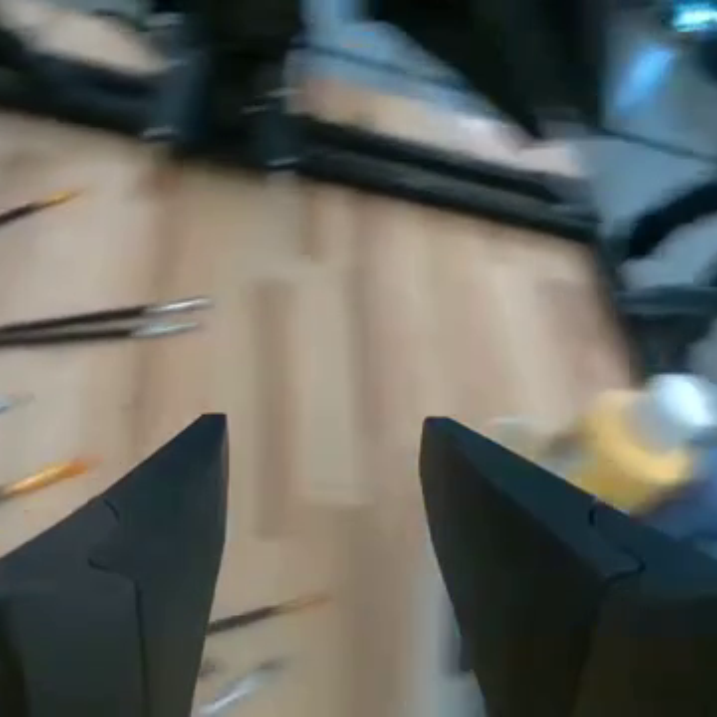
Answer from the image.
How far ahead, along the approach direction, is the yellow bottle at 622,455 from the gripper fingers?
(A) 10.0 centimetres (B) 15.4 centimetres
B
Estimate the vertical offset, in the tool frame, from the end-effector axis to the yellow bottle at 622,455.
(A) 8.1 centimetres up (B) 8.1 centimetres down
B
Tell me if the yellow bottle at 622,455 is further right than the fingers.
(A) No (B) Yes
B
